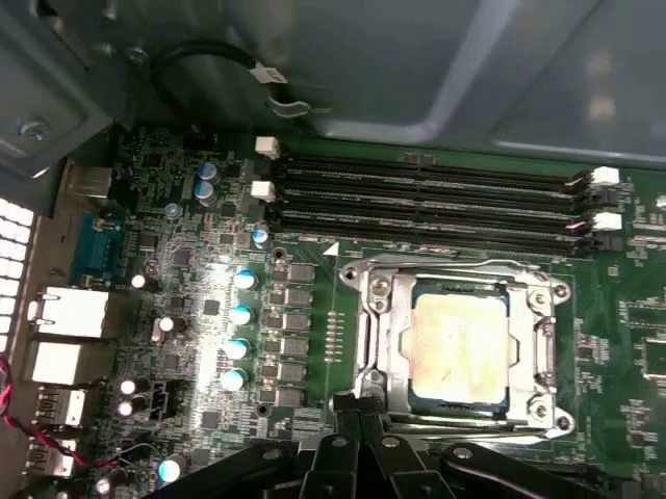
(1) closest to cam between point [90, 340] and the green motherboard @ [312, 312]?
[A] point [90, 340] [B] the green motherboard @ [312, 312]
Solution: [A] point [90, 340]
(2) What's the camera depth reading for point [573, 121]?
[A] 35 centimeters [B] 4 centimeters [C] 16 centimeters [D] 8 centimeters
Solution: [C] 16 centimeters
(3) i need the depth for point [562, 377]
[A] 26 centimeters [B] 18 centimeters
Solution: [B] 18 centimeters
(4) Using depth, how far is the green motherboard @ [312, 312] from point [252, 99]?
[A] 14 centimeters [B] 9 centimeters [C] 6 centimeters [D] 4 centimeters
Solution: [B] 9 centimeters
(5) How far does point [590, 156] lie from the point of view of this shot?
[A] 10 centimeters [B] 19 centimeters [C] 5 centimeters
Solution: [B] 19 centimeters
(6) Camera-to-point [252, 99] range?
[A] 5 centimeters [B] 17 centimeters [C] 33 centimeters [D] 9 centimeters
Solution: [B] 17 centimeters
